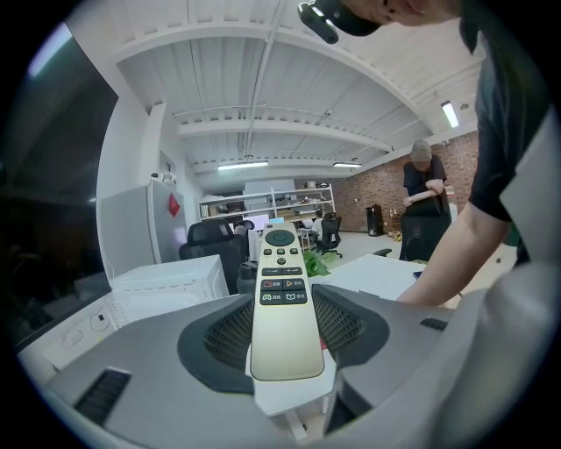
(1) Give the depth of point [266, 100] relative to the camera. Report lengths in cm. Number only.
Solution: 160.0
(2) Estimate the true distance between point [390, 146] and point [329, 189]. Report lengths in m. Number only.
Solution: 2.606
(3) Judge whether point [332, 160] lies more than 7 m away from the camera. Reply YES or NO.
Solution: NO
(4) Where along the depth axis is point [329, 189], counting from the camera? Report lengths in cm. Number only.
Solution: 431.1
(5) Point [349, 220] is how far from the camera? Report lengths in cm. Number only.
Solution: 529.7
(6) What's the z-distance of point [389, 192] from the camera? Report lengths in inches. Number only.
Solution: 150.8
